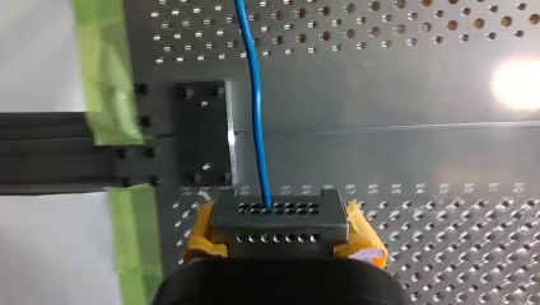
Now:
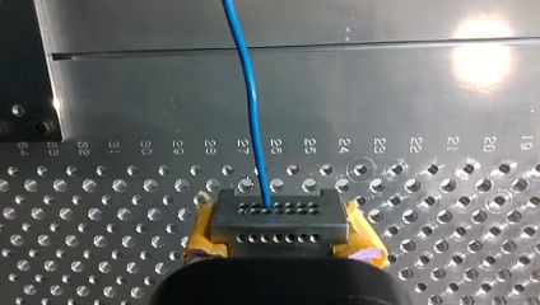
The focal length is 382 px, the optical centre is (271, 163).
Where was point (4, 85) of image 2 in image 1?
[201, 152]
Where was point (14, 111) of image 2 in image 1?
[205, 166]
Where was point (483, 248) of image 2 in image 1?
[494, 259]
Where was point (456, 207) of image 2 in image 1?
[476, 231]
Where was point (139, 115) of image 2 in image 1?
[279, 170]
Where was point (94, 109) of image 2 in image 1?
[252, 166]
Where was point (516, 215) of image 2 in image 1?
[517, 235]
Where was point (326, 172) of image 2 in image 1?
[393, 207]
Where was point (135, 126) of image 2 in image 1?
[276, 177]
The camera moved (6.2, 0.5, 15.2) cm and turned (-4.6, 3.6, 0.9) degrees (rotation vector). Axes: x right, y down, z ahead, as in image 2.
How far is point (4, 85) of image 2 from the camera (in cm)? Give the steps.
In image 1: (201, 152)
Lens distortion: small
Corrected for the turn = (201, 152) rotated by (4.6, -3.6, -0.9) degrees = (175, 122)
Shift in x = 175 − 4 = 171 px
Pixels from centre = 175 − 271 = -96 px
Depth = (focal length × move right − pixels from centre × move ahead) ÷ shift = (382 × 6.2 − (-96) × 15.2) ÷ 171 = (2368.4 − (-1459.2)) ÷ 171 = 3827.6 ÷ 171 = 22.4 cm
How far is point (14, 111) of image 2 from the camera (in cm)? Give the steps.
In image 1: (205, 166)
Lens distortion: small
Corrected for the turn = (205, 166) rotated by (4.6, -3.6, -0.9) degrees = (180, 136)
Shift in x = 180 − 14 = 166 px
Pixels from centre = 180 − 271 = -91 px
Depth = (focal length × move right − pixels from centre × move ahead) ÷ shift = (382 × 6.2 − (-91) × 15.2) ÷ 166 = (2368.4 − (-1383.2)) ÷ 166 = 3751.6 ÷ 166 = 22.6 cm
